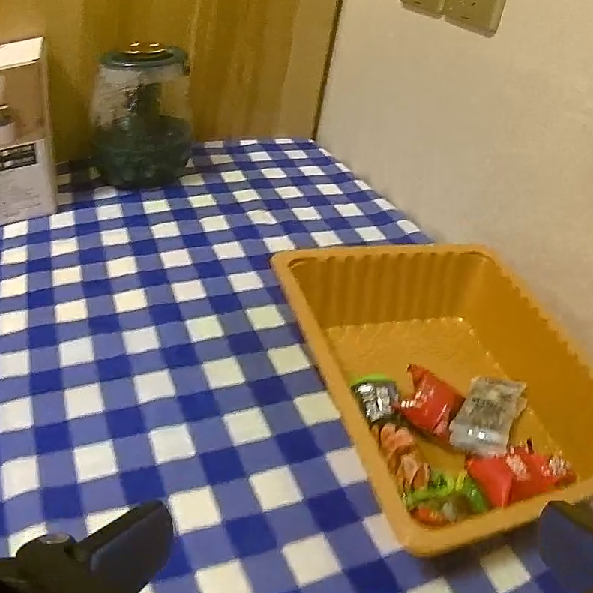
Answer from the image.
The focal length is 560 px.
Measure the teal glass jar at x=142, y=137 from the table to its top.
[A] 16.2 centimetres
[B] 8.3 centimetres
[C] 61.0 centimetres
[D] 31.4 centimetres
A
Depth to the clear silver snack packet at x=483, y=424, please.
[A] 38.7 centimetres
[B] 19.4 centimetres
A
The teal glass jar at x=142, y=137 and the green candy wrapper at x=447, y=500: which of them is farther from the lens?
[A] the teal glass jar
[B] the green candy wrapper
A
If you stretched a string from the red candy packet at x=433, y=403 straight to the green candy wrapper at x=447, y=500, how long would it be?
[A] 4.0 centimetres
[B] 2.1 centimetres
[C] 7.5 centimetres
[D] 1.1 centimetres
C
